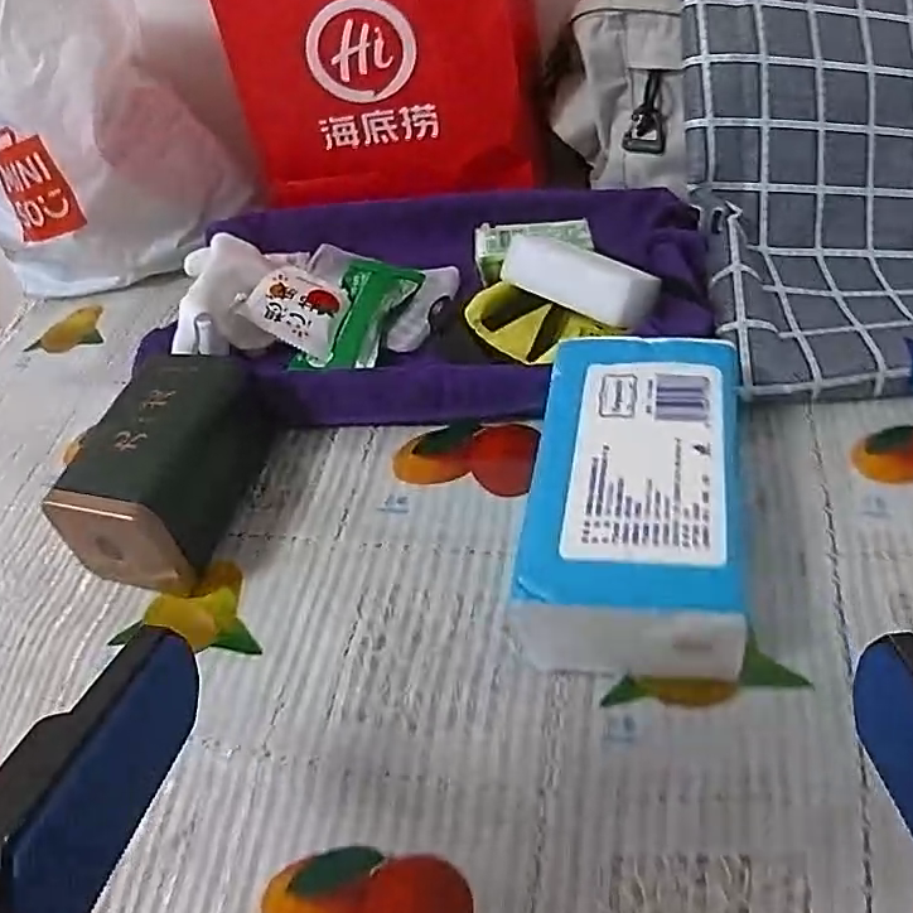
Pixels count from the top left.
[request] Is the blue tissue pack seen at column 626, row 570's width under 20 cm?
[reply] Yep
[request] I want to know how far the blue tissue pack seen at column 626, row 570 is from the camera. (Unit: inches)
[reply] 11.3 in
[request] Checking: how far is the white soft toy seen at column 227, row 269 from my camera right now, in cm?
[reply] 47.1 cm
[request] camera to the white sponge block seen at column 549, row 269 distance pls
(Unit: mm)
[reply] 433 mm
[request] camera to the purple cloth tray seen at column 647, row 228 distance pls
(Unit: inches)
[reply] 19.8 in
